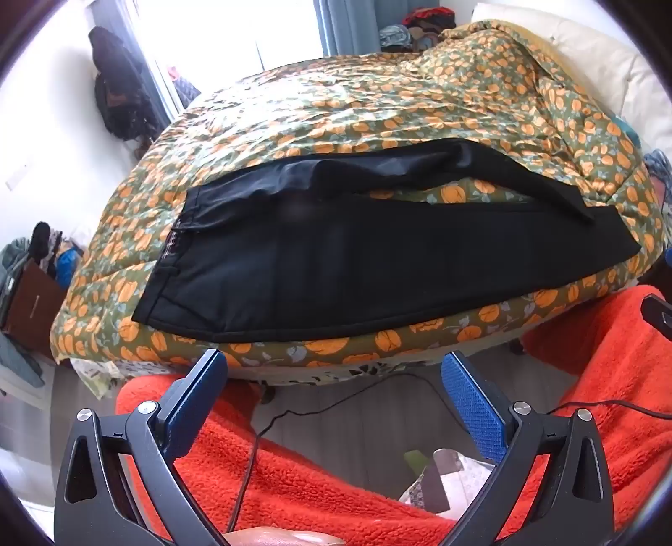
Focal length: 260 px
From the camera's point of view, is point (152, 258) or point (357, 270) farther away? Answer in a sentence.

Of point (357, 270) and point (152, 258), the one farther from the camera is point (152, 258).

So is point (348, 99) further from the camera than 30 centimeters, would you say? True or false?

True

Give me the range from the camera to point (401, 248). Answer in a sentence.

The camera's distance to point (401, 248) comes out to 33.5 centimeters.

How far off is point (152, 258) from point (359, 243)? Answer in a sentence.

The distance of point (359, 243) from point (152, 258) is about 39.5 centimeters.

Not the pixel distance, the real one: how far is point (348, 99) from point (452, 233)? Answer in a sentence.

Point (348, 99) and point (452, 233) sit about 68.6 centimeters from each other.

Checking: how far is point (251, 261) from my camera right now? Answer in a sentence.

The z-distance from the camera to point (251, 261) is 34.8 centimeters.

